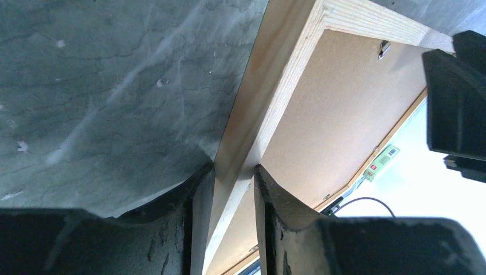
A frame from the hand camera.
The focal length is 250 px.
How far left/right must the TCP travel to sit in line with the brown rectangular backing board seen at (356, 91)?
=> 9.8 centimetres right.
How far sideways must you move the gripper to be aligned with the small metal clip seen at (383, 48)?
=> 10.8 centimetres right.
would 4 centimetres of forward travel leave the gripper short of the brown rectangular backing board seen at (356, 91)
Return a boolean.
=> True
